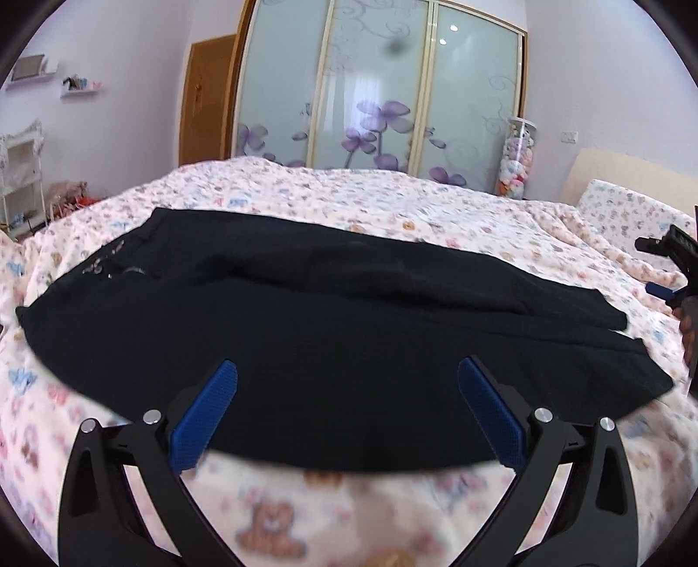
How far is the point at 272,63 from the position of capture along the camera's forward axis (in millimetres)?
1603

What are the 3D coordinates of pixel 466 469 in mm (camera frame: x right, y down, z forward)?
(74, 115, 127)

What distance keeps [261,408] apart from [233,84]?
2549 mm

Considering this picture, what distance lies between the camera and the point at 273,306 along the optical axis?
236 mm

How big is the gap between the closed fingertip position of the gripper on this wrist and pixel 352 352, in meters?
0.07

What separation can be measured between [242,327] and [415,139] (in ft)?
7.01

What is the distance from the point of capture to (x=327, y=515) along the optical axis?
3.89 inches

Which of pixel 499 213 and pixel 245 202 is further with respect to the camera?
pixel 499 213

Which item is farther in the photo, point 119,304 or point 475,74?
point 475,74

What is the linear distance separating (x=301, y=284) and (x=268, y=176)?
0.73m

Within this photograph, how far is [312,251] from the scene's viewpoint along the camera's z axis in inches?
11.36

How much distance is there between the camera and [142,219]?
424 millimetres

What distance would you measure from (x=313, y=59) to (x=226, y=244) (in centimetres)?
221.2

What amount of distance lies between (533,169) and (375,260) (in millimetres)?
2077

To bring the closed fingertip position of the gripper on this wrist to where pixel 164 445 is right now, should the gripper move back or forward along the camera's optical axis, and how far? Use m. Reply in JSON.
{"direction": "back", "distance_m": 0.078}

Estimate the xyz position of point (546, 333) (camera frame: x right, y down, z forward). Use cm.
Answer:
(23.6, 5.6, 25.3)

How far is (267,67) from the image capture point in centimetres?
162.0

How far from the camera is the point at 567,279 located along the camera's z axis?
16.87 inches

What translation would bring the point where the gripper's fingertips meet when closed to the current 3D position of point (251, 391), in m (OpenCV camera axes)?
(-0.063, 0.034, 0.028)

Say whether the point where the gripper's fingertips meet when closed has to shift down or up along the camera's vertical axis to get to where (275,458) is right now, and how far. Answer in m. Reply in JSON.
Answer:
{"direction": "down", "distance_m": 0.063}

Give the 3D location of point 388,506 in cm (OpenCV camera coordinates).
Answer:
(2.1, 11.9, 10.8)

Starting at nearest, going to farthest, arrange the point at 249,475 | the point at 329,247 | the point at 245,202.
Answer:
the point at 249,475, the point at 329,247, the point at 245,202

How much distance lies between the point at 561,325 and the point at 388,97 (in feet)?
6.93

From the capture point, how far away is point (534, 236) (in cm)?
69.3

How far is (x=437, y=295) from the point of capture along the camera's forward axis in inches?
10.82

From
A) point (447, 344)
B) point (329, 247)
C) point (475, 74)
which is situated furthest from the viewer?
point (475, 74)
